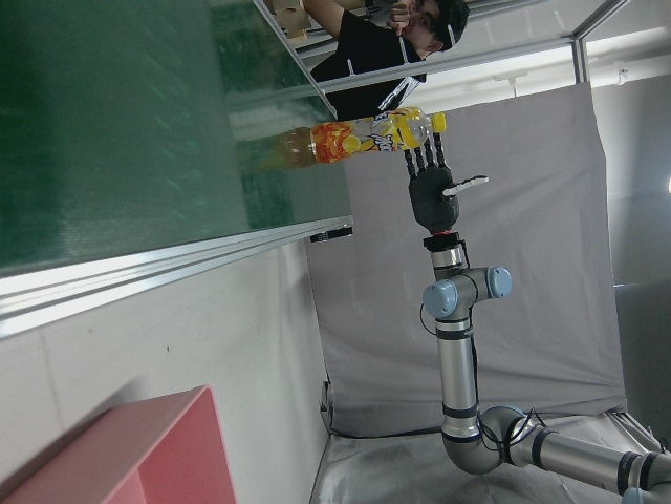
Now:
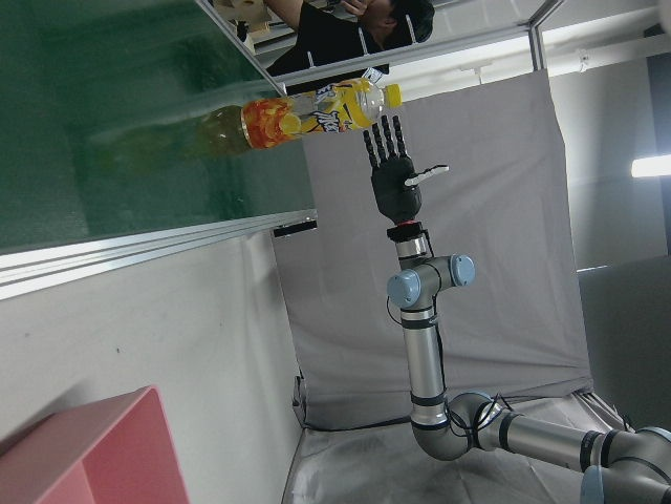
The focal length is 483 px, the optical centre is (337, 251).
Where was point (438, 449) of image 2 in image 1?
[469, 462]
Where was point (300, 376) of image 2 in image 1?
[328, 381]
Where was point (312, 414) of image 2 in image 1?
[339, 420]
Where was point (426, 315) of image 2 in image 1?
[461, 326]
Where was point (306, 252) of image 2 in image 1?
[339, 258]
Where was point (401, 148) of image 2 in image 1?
[439, 158]
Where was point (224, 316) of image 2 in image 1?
[261, 319]
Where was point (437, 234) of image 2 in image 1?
[472, 245]
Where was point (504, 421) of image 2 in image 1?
[538, 437]
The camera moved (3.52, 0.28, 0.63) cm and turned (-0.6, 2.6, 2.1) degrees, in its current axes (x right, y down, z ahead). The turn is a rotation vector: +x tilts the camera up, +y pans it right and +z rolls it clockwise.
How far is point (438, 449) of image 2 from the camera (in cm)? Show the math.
In image 1: (469, 462)
Lens distortion: small
With the camera's turn undone = (469, 462) rotated by (0.6, -2.6, -2.1) degrees = (453, 449)
Shift in x = 453 - 438 = 15 px
Pixels from centre = 453 - 337 = 116 px
Depth = (focal length × move right - pixels from centre × move ahead) / shift = (483 × 3.52 - 116 × 0.63) / 15 = (1700.16 - 73.08) / 15 = 1627.08 / 15 = 108.5 cm
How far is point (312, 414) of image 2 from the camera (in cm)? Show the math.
In image 1: (339, 420)
Lens distortion: small
With the camera's turn undone = (339, 420) rotated by (0.6, -2.6, -2.1) degrees = (323, 415)
Shift in x = 323 - 312 = 11 px
Pixels from centre = 323 - 337 = -14 px
Depth = (focal length × move right - pixels from centre × move ahead) / shift = (483 × 3.52 - (-14) × 0.63) / 11 = (1700.16 - (-8.82)) / 11 = 1708.98 / 11 = 155.4 cm
